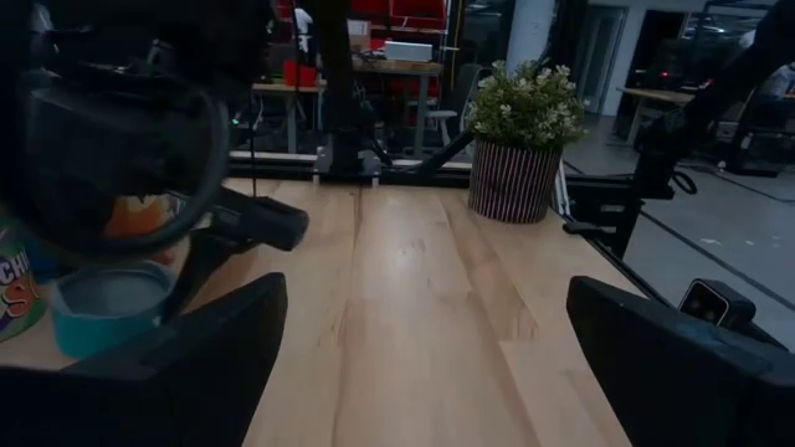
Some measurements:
What is the real-world size of the potted plant seen at [526, 112] at its longest? Reply in plain English.
Answer:
Measured end to end, the potted plant seen at [526, 112] is approximately 23.3 centimeters.
Say how far the potted plant seen at [526, 112] is from the plant pot seen at [514, 171]. Reply in plain English.
Answer:
A straight line from the potted plant seen at [526, 112] to the plant pot seen at [514, 171] would be 8.3 centimeters long.
Does the potted plant seen at [526, 112] fit in 10 centimeters of space side to side? (yes/no)
Answer:
no
For the plant pot seen at [514, 171], is its width over 8 centimeters? (yes/no)
Answer:
yes
